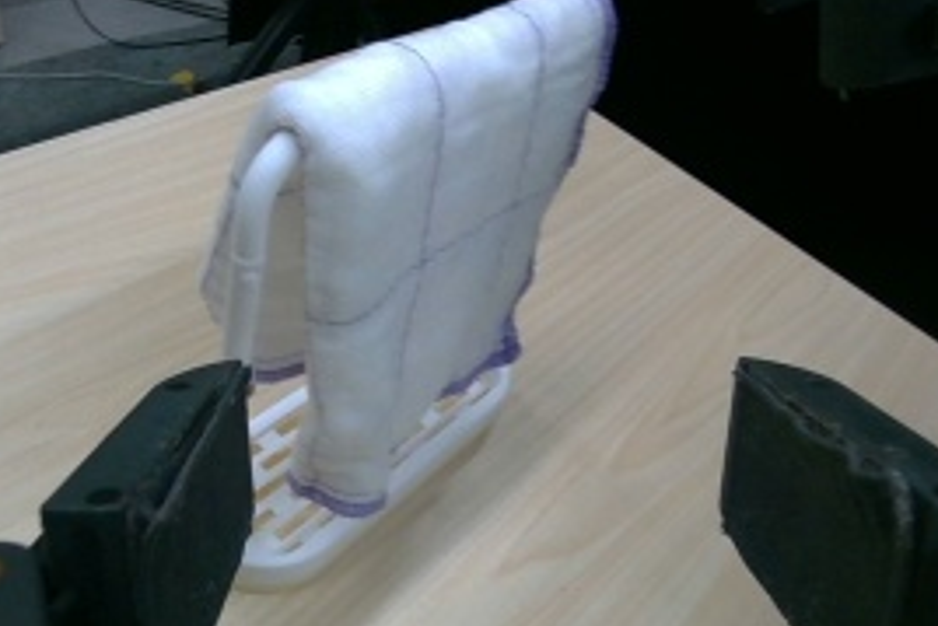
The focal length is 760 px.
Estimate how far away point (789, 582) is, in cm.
8.4
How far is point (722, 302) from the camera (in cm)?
47.1
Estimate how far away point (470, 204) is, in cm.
20.5
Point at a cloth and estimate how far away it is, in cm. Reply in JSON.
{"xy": [432, 120], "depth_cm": 17.3}
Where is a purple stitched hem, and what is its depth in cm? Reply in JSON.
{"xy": [351, 508], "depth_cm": 24.1}
